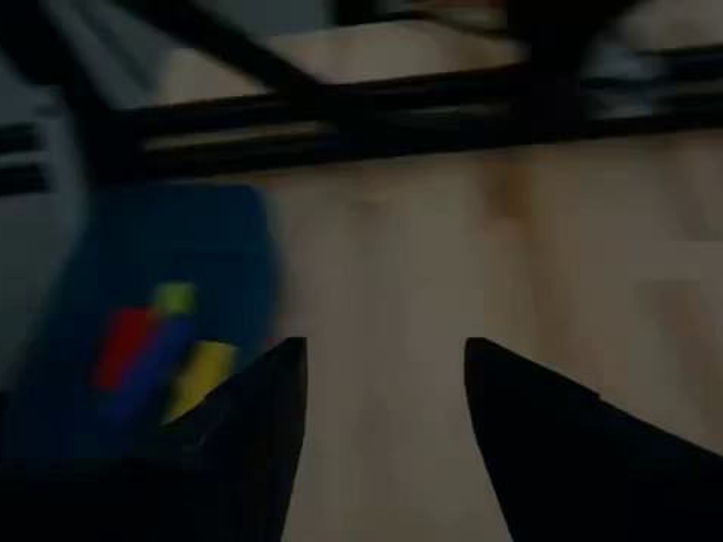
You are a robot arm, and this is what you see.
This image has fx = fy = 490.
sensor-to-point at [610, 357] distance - 30.8 centimetres
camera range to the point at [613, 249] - 34.5 centimetres
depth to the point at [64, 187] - 34.2 centimetres
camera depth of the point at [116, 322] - 33.0 centimetres
